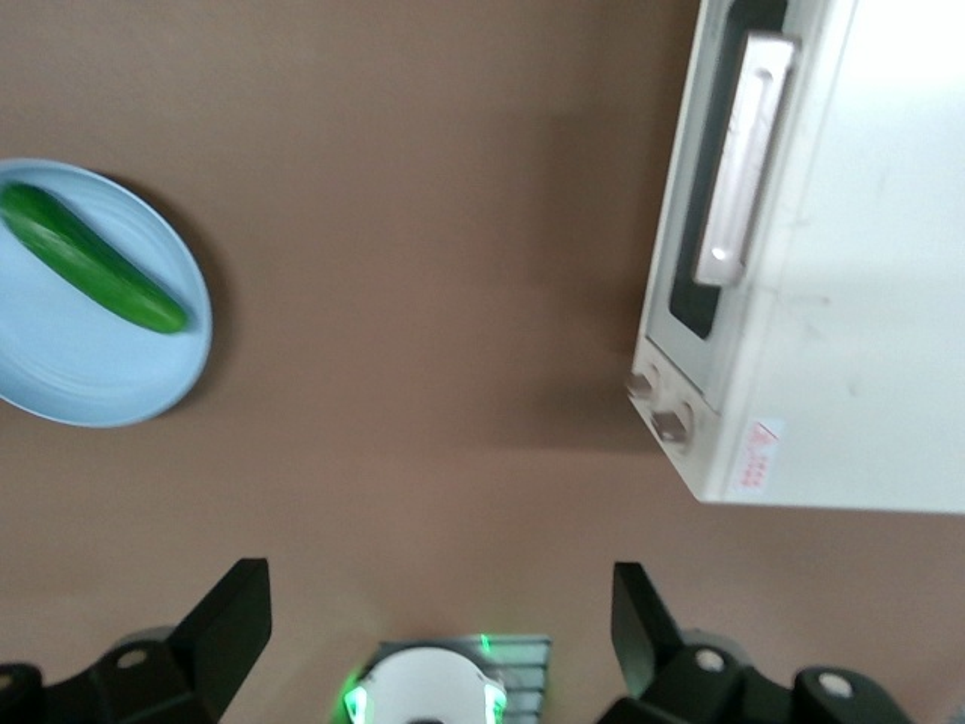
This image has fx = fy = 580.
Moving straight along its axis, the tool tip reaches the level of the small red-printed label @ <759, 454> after 209 mm.
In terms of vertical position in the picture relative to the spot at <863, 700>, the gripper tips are further up.
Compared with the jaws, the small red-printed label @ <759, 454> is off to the right.
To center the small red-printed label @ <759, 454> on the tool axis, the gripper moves 179 mm right and 31 mm down.
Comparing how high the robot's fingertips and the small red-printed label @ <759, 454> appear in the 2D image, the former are lower.
